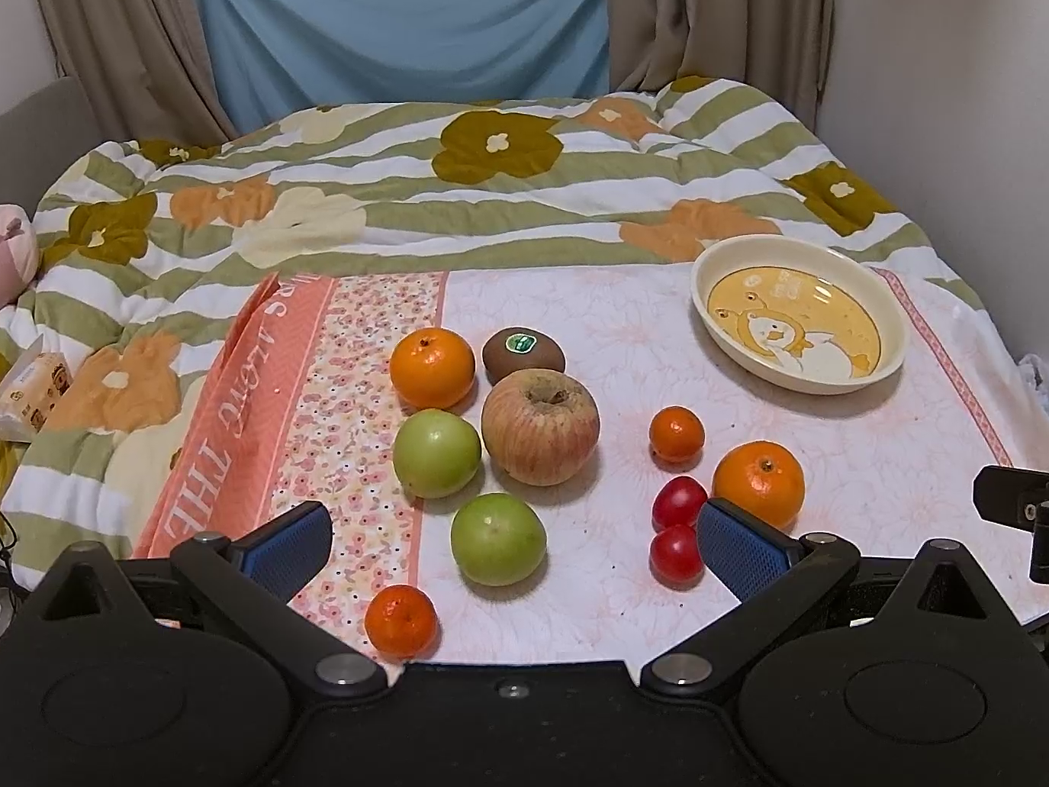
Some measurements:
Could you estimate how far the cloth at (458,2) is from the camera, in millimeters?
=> I'd say 1331 mm.
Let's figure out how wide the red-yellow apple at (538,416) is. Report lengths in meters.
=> The red-yellow apple at (538,416): about 0.070 m.
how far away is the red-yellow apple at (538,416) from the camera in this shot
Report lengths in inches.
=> Depth: 12.7 in.
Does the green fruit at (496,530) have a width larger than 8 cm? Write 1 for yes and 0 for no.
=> 0
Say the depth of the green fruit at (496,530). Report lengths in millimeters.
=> Its depth is about 293 mm.
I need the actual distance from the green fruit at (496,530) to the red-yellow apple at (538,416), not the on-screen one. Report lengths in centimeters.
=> approx 6.9 cm
